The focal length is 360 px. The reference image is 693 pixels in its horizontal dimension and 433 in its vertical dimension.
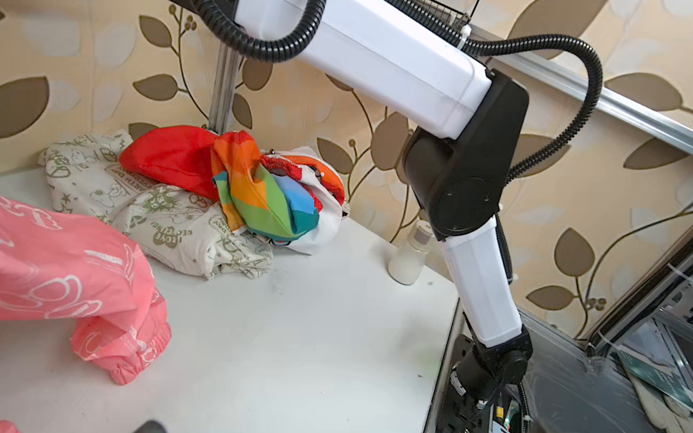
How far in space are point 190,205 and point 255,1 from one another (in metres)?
0.381

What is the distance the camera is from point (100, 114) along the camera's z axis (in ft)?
2.196

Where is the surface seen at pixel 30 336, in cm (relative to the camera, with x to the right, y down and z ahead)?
(-33.7, 12.0, 37.5)

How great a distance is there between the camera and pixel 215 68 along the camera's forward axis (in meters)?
0.872

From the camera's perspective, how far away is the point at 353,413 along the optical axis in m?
0.435

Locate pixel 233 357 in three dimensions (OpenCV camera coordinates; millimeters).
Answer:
(-142, 166, 439)

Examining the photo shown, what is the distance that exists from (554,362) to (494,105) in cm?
59.2

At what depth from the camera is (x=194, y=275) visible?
52.0 centimetres

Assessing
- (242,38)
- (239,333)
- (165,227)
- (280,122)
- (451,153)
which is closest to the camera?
(242,38)

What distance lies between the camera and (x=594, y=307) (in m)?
0.718

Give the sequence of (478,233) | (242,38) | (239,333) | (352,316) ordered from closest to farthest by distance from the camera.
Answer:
1. (242,38)
2. (478,233)
3. (239,333)
4. (352,316)

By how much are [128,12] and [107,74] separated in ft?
0.348

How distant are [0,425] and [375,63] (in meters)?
0.386

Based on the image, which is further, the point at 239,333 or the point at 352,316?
the point at 352,316

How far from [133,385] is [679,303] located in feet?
4.397

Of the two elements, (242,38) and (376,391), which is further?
(376,391)

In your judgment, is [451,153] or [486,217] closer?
[451,153]

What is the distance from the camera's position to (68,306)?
261mm

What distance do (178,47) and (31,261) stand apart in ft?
2.120

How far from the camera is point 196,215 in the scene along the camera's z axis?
0.526 meters

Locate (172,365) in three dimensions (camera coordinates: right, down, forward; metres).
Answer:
(-0.201, 0.162, 0.405)

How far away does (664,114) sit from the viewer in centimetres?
58.5

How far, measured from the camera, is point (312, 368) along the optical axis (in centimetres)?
46.6
